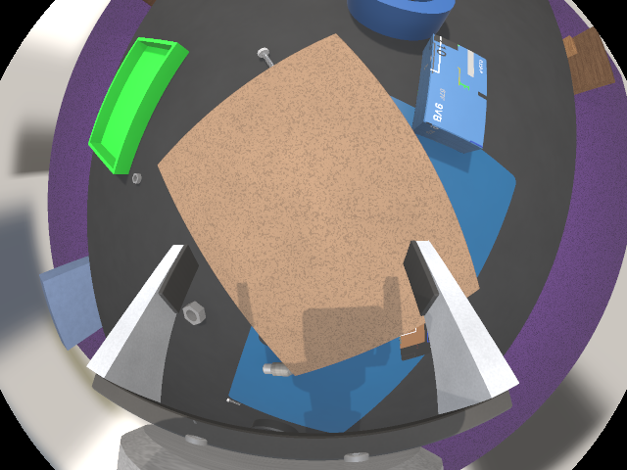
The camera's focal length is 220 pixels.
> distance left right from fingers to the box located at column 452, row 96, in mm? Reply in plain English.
Taken left-right from the claw, the box located at column 452, row 96 is located 122mm to the right.
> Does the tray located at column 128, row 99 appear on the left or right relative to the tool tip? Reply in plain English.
For alignment with the tray located at column 128, row 99, the direction of travel is left.
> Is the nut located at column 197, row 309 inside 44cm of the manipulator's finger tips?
yep
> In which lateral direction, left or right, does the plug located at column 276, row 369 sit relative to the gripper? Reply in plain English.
From the hand's current position, the plug located at column 276, row 369 is to the left.
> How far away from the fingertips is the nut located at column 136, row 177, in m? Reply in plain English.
The nut located at column 136, row 177 is located 0.272m from the end effector's fingertips.
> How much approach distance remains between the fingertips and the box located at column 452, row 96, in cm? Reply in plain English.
The approach depth from the fingertips to the box located at column 452, row 96 is about 10.9cm.
